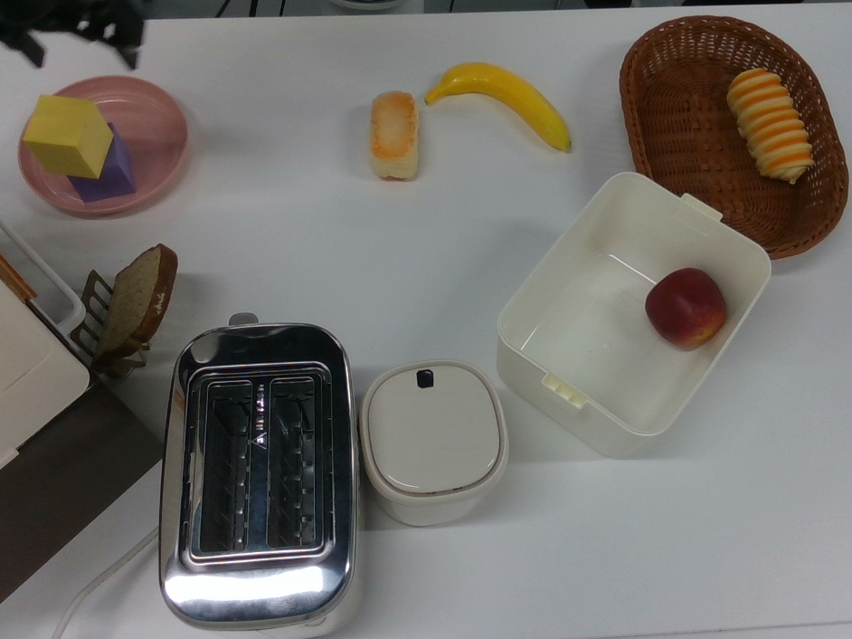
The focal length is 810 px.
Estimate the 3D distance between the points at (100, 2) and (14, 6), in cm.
6.6
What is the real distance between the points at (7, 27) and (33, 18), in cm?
7.8
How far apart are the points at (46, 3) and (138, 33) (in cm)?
8.7
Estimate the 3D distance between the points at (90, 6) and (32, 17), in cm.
5.1
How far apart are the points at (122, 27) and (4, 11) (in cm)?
9.2
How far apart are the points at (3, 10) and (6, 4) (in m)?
0.009
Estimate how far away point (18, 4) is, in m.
0.63
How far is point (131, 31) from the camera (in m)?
0.70
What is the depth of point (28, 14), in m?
0.64
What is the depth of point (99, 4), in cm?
66.7
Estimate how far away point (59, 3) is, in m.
0.66
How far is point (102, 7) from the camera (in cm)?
66.6
